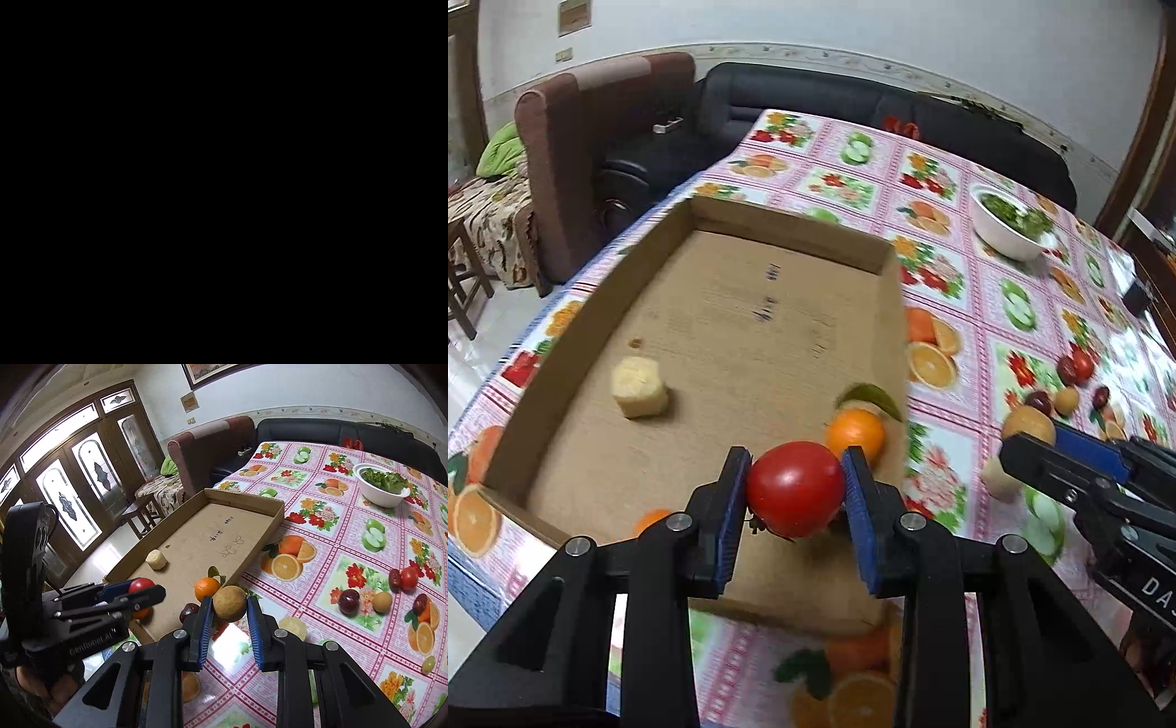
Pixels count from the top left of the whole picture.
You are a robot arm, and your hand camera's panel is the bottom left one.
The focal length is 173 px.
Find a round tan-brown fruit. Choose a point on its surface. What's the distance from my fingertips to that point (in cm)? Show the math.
Where the fingertips would meet: pixel (230, 603), depth ≈ 12.9 cm
Round tan-brown fruit: pixel (230, 607), depth ≈ 10.8 cm
Ahead = object depth − fingertip depth = 10.8 − 12.9 = -2.1 cm
Right of the fingertips ≈ 0.0 cm
Down from the fingertips ≈ -0.4 cm
Distance = √(ahead² + right² + down²) = √((-2.1)² + 0.0² + (-0.4)²) = 2.1 cm
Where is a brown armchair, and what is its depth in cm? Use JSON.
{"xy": [213, 445], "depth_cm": 126.0}
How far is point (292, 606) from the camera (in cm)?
19.2
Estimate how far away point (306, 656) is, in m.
0.062
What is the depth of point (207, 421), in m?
1.811
